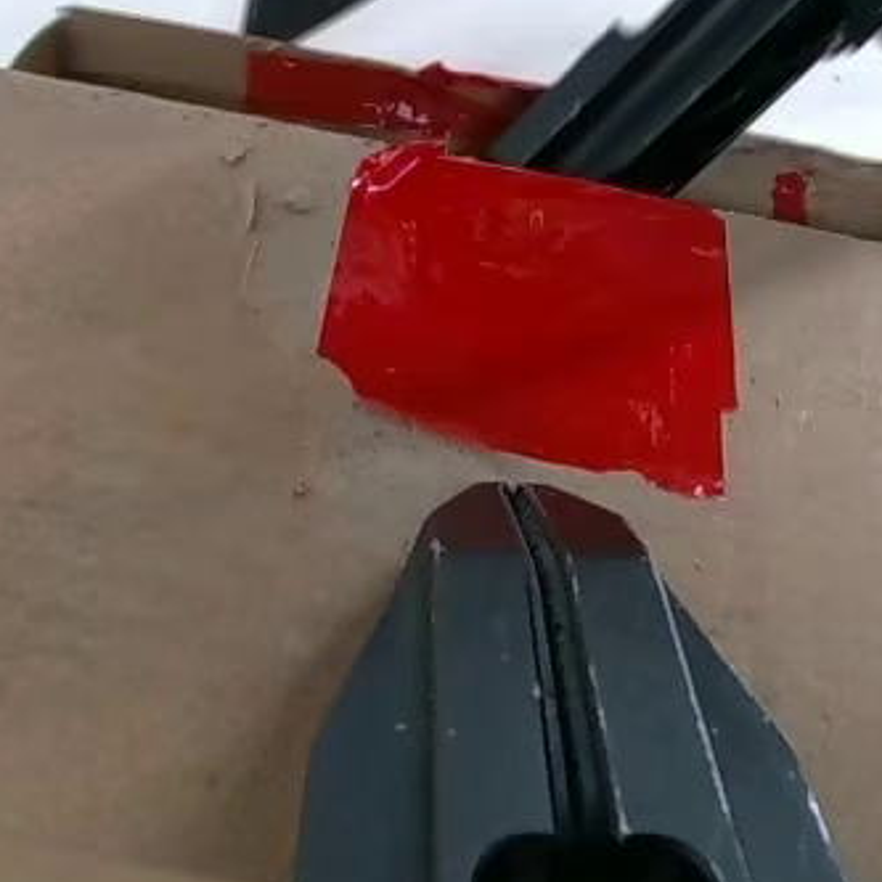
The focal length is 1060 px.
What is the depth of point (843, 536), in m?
0.109
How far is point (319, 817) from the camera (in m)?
0.062
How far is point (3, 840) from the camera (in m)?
0.085
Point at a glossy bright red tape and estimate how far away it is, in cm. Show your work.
Location: (528, 313)
Endpoints: (336, 269), (732, 359)
Size in pixels = √((732 - 336)² + (359 - 269)²) = 406 px
Physical size ≈ 4.7 cm
Distance from the camera = focal length · physical size / size in pixels = 1060 · 4.7 / 406 = 12.3 cm
